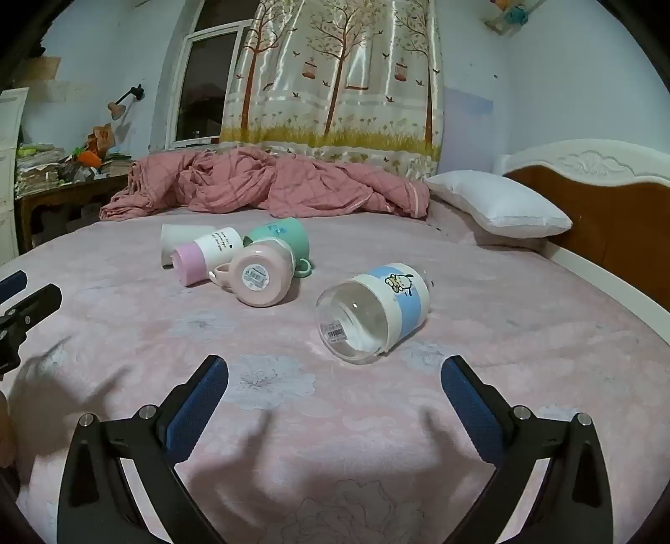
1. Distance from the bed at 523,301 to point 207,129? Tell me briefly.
approx 1.803m
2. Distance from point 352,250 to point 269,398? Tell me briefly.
approx 0.443m
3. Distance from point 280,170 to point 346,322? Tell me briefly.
approx 0.974m
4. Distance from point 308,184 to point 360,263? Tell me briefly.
approx 0.657m
